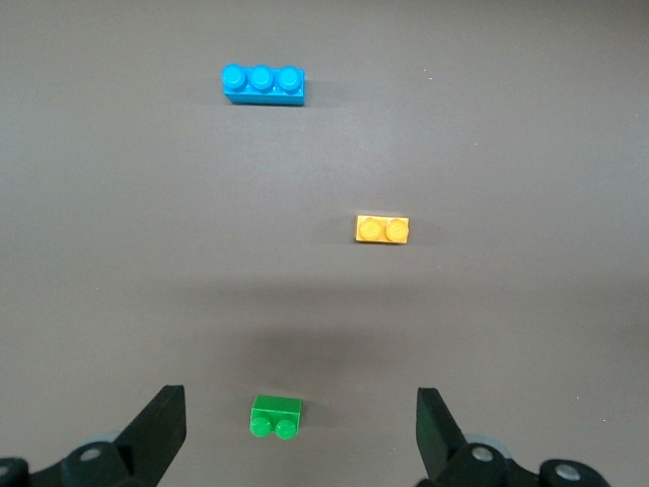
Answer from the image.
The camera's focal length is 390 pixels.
- I'm curious how wide the yellow block is. Reply in plain English.
- 3.1 cm or so.
- real length of the blue brick @ (260, 85)? Reply in plain English.
- I'd say 9.3 cm.
- What is the true length of the yellow block, not its size in pixels? Reply in plain English.
- It's about 6.2 cm long.
- Please determine how far apart the blue brick @ (260, 85) and the yellow block @ (372, 228) are. Reply in plain English.
- It's about 21.1 cm.
- Test: the small green two-stud brick @ (274, 413) width greater than 2.9 cm?
- yes
- What depth does the camera see the blue brick @ (260, 85) at? Reply in plain English.
- I'd estimate 45.0 cm.
